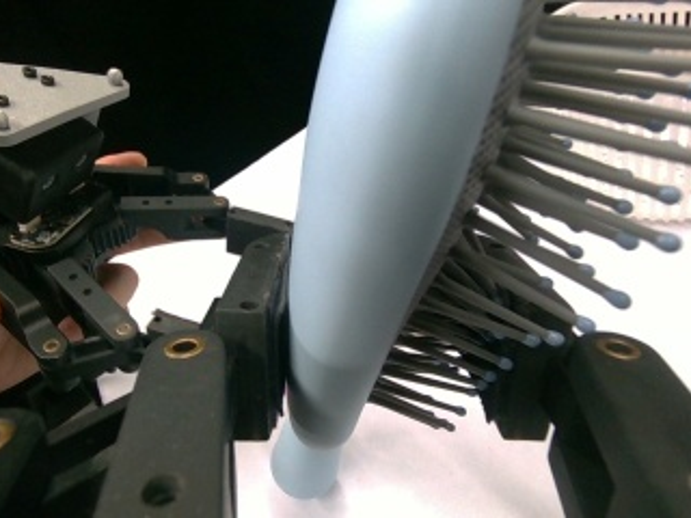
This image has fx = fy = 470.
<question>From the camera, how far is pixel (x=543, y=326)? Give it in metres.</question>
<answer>Depth: 0.077m.</answer>
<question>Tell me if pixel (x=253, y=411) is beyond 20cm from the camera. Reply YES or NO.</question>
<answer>NO</answer>
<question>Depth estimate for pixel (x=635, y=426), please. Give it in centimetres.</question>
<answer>Roughly 5.7cm.</answer>
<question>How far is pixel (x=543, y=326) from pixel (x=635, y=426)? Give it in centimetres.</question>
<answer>Roughly 2.2cm.</answer>
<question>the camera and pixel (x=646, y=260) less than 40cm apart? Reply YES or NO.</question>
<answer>YES</answer>
